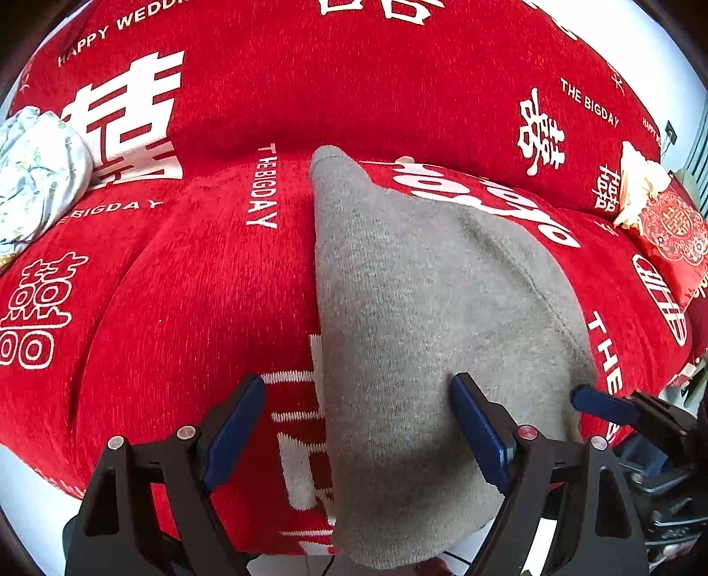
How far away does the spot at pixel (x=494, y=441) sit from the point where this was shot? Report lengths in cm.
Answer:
7.5 centimetres
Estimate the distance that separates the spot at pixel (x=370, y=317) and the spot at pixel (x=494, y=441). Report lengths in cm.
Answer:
8.4 centimetres
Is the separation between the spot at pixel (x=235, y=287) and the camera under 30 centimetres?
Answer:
yes
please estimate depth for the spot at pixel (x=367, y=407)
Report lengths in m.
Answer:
0.115 metres
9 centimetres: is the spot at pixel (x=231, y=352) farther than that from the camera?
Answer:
yes
